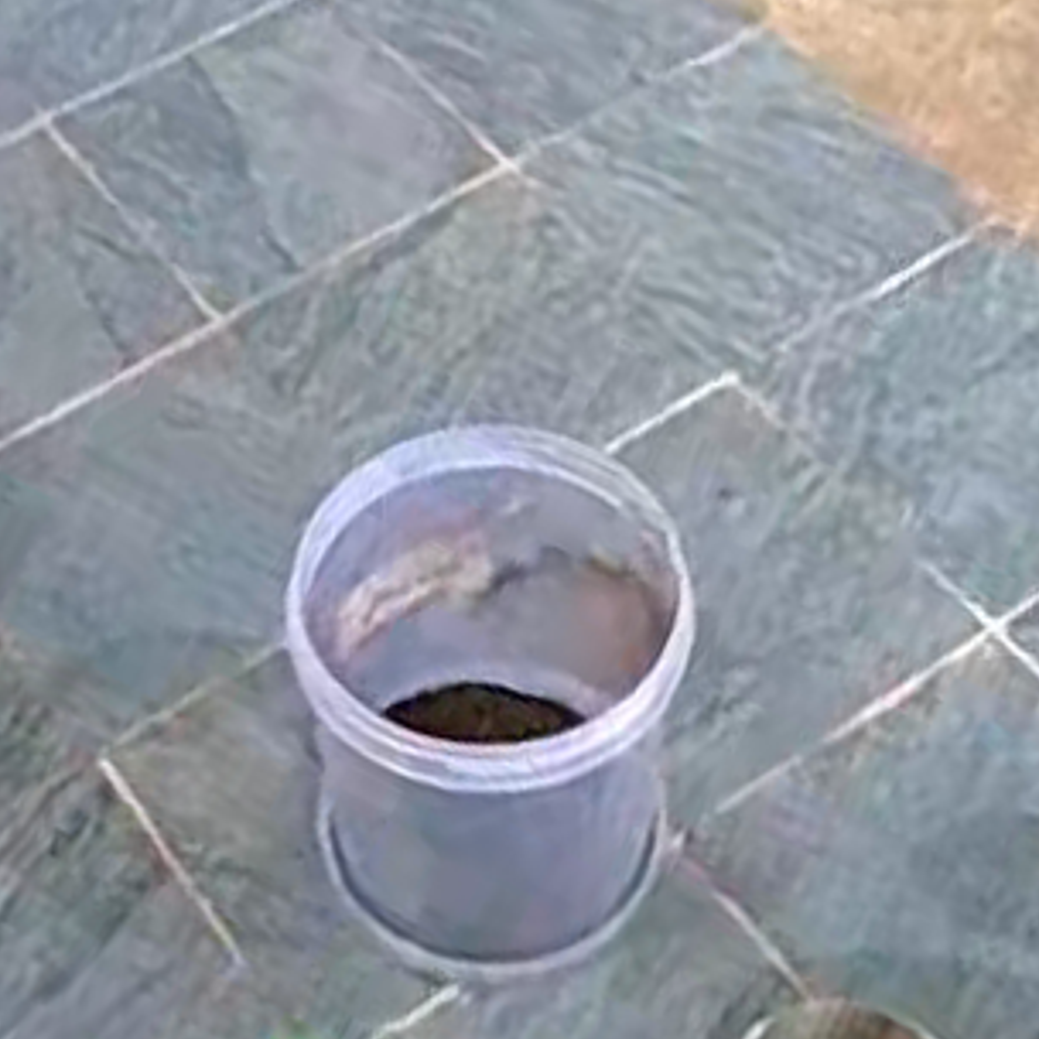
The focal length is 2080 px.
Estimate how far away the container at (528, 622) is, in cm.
66.4
